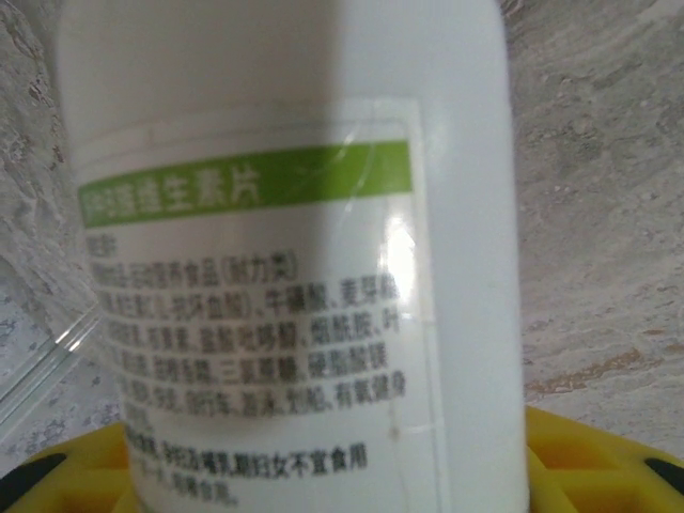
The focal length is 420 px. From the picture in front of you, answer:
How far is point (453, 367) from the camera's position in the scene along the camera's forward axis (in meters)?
0.050

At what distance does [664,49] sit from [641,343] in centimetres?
9.2

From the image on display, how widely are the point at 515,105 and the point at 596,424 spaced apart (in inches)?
5.71

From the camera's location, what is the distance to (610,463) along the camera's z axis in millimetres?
60

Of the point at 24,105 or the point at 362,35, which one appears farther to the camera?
the point at 24,105

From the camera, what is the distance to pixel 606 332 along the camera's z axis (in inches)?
5.30

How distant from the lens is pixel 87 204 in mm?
49

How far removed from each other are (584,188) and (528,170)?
14 millimetres

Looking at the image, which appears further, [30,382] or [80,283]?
[30,382]

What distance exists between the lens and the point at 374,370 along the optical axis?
0.047 m

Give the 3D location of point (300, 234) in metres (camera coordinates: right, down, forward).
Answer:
(-0.005, -0.002, 0.044)

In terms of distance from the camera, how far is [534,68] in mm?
90

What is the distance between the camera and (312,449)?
4.6cm

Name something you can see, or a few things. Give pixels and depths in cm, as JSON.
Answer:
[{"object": "white bottle", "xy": [289, 246], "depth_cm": 4.4}]

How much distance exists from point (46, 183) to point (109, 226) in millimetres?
228

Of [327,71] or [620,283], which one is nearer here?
[327,71]

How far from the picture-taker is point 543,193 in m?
0.110

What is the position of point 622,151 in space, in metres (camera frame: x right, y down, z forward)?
(0.062, -0.024, 0.094)
